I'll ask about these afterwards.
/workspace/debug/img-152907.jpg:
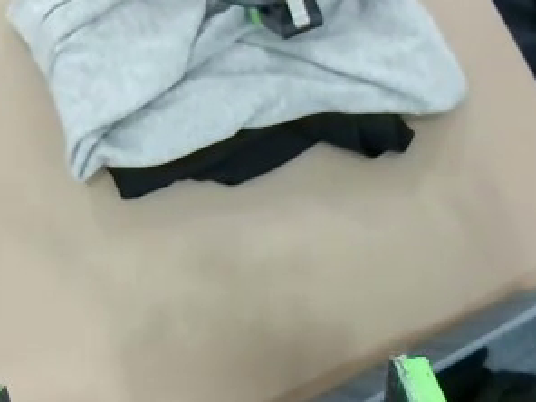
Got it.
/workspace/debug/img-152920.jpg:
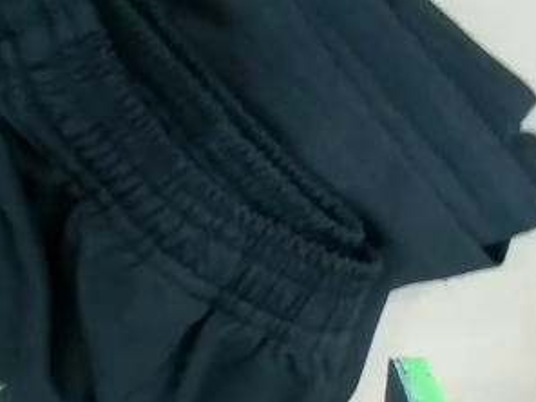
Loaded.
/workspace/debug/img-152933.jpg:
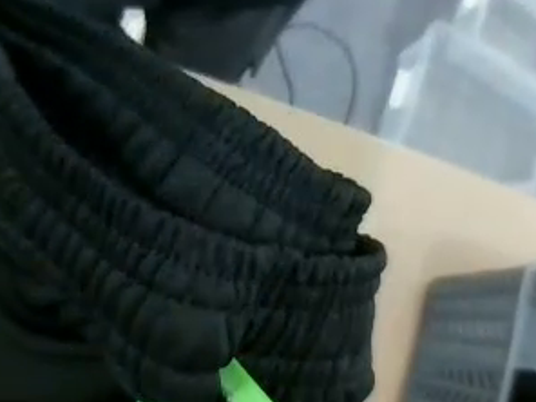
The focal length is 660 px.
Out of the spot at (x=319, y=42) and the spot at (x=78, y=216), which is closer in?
spot at (x=78, y=216)

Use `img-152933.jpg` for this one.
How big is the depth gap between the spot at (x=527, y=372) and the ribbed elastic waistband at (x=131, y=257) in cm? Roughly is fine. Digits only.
37

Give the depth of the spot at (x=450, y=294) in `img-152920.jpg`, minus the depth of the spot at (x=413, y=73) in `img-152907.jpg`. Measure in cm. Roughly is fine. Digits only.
-22

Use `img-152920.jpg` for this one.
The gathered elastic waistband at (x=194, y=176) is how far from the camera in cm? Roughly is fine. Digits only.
20

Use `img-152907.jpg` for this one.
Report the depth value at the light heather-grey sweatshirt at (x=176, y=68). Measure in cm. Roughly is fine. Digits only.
47

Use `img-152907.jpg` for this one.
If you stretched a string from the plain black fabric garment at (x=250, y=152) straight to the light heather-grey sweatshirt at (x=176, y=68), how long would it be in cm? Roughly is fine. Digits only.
8

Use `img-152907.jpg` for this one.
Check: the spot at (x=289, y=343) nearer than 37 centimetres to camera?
no

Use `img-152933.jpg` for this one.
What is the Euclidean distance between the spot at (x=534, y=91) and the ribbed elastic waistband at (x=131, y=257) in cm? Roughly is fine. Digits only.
169

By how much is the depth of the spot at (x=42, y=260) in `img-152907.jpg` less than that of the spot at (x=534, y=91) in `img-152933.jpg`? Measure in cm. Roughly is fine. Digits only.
114

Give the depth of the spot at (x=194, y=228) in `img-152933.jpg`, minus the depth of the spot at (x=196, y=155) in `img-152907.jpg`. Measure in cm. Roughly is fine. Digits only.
-36

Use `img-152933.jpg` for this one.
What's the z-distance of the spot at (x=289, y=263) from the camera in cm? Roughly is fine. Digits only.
14

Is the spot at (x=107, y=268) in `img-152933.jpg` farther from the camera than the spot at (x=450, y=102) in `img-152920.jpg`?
no

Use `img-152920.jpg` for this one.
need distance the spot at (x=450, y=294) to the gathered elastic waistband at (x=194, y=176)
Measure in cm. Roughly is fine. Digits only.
13

